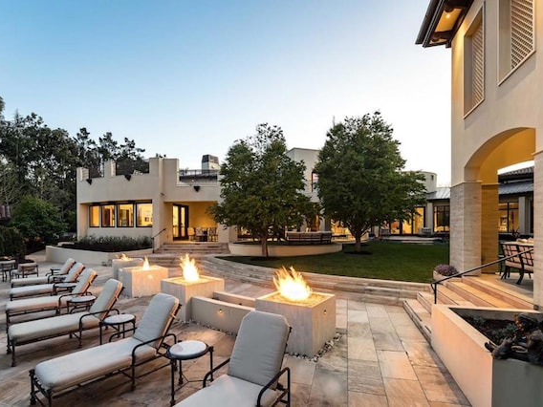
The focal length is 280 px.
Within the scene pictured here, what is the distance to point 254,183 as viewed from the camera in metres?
13.8

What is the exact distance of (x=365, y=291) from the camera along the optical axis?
8.54m

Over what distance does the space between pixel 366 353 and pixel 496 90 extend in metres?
6.62

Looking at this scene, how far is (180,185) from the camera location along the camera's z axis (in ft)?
63.4

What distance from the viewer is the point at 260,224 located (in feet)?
45.4

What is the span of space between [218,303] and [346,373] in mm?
2982

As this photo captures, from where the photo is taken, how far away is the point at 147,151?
48372 millimetres

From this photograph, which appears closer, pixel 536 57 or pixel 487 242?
pixel 536 57

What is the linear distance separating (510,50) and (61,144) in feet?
135

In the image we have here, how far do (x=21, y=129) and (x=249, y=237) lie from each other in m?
29.9

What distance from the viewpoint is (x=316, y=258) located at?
46.2 feet

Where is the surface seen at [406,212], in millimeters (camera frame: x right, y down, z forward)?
(7592, 503, 16179)

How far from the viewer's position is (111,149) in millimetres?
43053

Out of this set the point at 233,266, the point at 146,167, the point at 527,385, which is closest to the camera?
the point at 527,385

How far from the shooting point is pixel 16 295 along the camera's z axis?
24.7 feet

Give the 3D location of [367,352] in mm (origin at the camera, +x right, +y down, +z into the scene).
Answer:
(1647, 2553, 4931)

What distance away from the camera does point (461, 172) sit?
8.70 meters

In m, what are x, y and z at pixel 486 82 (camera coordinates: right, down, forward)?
(5.40, -3.05, 7.29)

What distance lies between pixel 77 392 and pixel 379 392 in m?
3.95

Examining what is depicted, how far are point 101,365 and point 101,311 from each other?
2.03 m

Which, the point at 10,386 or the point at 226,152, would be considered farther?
the point at 226,152

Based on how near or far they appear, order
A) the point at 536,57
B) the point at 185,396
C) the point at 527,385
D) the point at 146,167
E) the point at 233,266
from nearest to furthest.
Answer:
the point at 527,385
the point at 185,396
the point at 536,57
the point at 233,266
the point at 146,167

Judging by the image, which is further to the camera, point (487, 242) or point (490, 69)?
point (487, 242)
